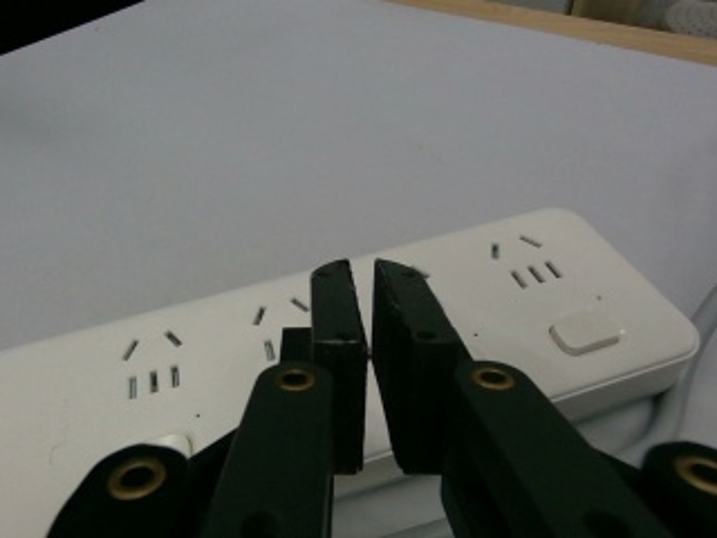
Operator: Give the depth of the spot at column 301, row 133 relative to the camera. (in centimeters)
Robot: 28.2 cm
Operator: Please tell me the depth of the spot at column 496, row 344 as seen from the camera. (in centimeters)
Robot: 14.5 cm
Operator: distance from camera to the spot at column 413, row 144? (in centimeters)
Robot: 26.8 cm
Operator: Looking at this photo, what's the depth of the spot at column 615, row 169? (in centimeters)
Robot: 24.6 cm
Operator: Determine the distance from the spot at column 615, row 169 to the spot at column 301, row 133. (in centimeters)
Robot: 16.5 cm
